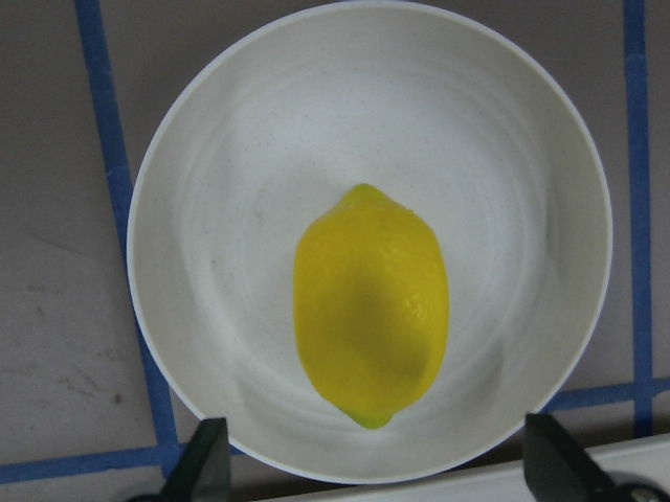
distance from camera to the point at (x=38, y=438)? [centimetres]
Approximately 22.8 centimetres.
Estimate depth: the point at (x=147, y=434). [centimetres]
Approximately 23.1 centimetres.
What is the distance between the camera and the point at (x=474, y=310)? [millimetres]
Approximately 226 millimetres.
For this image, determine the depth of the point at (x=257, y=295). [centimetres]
Approximately 21.9 centimetres.
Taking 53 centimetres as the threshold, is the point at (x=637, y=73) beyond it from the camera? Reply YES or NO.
NO.
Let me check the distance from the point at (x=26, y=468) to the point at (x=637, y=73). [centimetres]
Approximately 33.7 centimetres.
